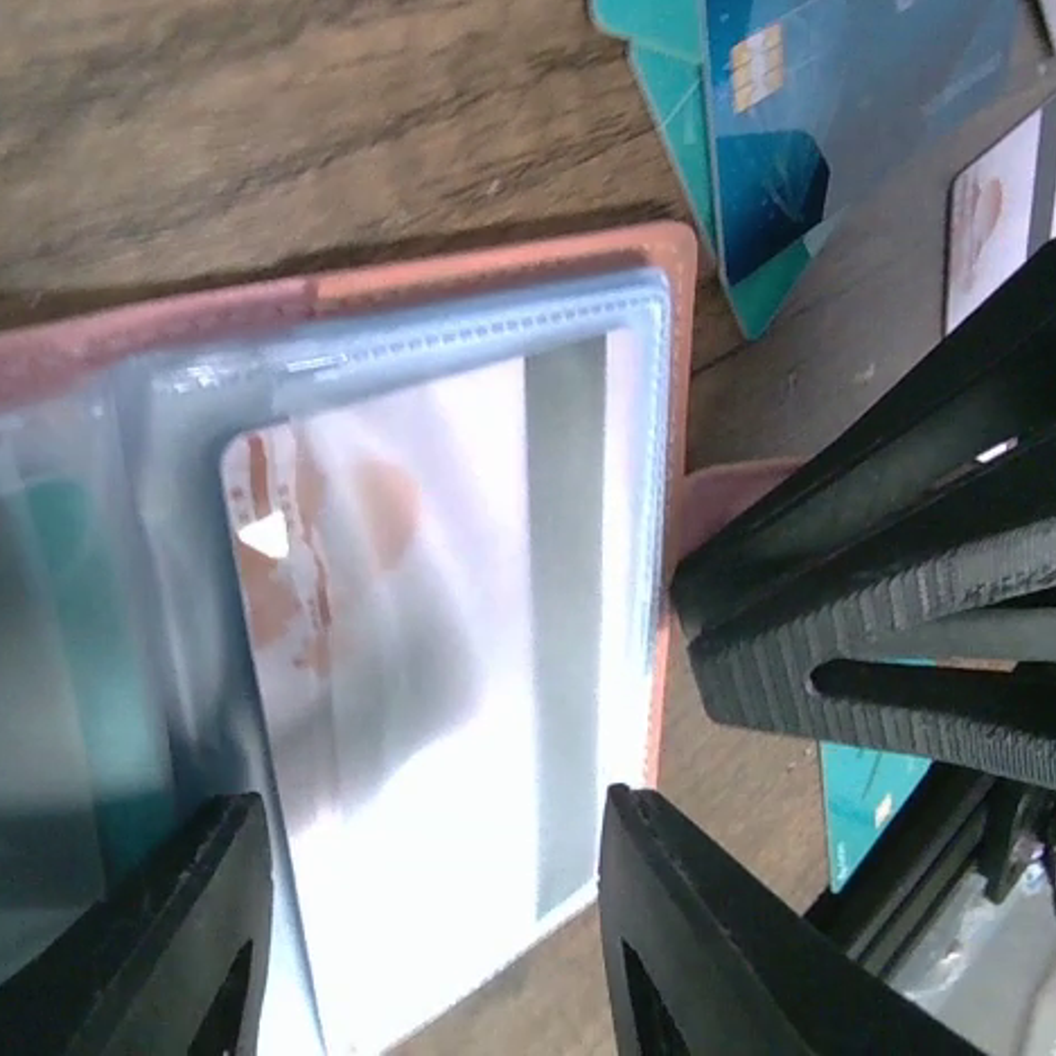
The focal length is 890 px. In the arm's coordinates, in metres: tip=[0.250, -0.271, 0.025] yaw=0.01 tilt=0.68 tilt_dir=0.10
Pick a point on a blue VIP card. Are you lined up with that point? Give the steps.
Blue VIP card: pixel (836, 73)
Spot straight below the gripper: (368, 786)
Gap right in the image: about 0.089 m
Gap up in the image: about 0.080 m
Image right, in the arm's axes = (cos(yaw), sin(yaw)) = (cos(0.01), sin(0.01)) = (1.000, 0.010)
Image up, in the arm's axes = (-sin(yaw), cos(yaw)) = (-0.010, 1.000)
Move = gap right * image right + gap up * image up = 0.089 * (1.000, 0.010) + 0.080 * (-0.010, 1.000) = (0.088, 0.081) m
Target = tip + move = (0.250, -0.271) + (0.088, 0.081) = (0.338, -0.190) m
Length of the move = sqrt(0.088^2 + 0.081^2) = 0.120 m
Lined up (within 0.02 m)? 0.120 >= 0.02, so no
